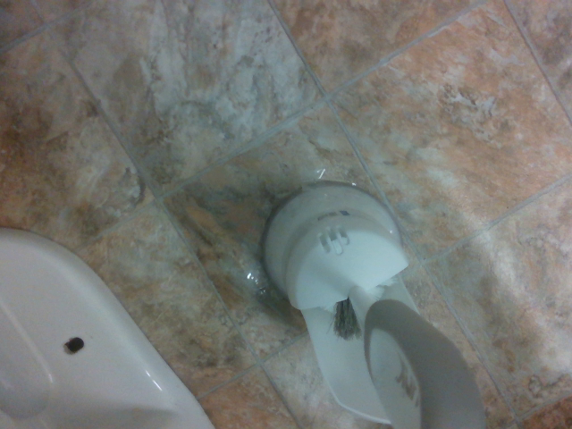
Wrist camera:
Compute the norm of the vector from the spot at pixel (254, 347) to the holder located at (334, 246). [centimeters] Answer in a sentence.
The straight-line distance between the spot at pixel (254, 347) and the holder located at (334, 246) is 22.1 centimetres.
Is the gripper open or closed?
I can't tell, because no gripper fingers are clearly visible in the photo.
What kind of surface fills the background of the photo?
A tile-patterned floor
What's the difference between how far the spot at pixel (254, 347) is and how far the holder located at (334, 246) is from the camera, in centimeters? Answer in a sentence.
Compared with the holder located at (334, 246), the spot at pixel (254, 347) is farther from the lens by 17.5 centimetres.
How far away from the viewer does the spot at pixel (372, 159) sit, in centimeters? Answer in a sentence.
The distance from the camera to the spot at pixel (372, 159) is 54.1 centimetres.
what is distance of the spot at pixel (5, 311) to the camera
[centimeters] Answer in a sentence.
The range from the camera to the spot at pixel (5, 311) is 53.1 centimetres.
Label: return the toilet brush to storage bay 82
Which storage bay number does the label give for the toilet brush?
The label says storage bay 82.
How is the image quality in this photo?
The photo is somewhat soft and grainy, with dim lighting.
